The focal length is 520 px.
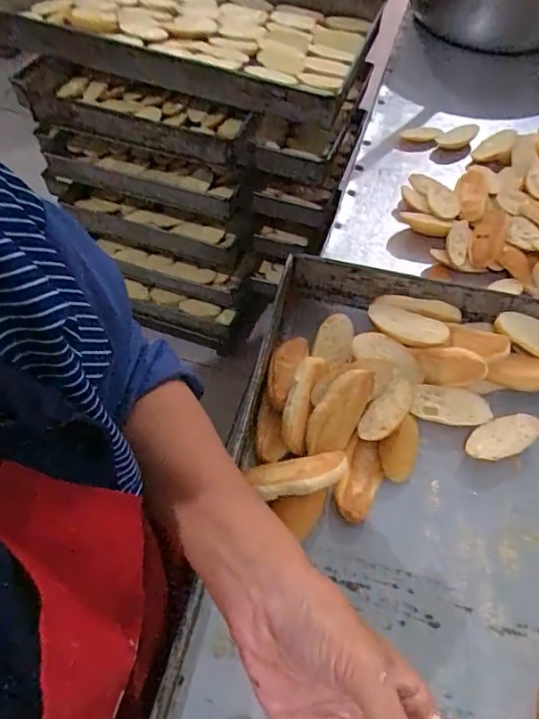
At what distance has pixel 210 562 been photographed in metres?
0.301

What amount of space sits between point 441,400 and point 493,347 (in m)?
0.076

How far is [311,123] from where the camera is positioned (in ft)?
2.653

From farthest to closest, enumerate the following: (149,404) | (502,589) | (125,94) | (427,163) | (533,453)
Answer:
(125,94) > (427,163) > (533,453) > (502,589) > (149,404)

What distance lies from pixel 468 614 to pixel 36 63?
957 mm

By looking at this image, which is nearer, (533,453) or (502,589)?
(502,589)

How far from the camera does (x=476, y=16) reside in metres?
0.842

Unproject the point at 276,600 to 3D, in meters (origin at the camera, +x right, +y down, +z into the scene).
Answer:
(0.004, 0.122, 0.269)

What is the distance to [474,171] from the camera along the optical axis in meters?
0.713

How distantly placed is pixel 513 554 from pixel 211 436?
300 millimetres

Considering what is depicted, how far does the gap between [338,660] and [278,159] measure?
2.664 feet

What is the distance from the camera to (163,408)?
1.158 ft

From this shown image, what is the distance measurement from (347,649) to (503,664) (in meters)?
0.247

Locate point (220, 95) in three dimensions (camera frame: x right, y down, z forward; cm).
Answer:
(-7.7, -41.5, 80.6)

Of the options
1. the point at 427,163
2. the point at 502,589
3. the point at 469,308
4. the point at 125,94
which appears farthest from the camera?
the point at 125,94

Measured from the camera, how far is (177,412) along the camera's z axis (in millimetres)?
355

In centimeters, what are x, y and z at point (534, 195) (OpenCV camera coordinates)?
(34.3, -21.2, 65.9)

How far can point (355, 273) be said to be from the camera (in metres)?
0.556

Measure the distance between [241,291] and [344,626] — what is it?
898 millimetres

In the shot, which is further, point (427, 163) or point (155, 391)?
point (427, 163)

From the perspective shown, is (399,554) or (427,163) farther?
(427,163)

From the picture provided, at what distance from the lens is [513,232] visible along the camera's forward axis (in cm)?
63.0

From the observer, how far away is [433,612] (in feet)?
1.409
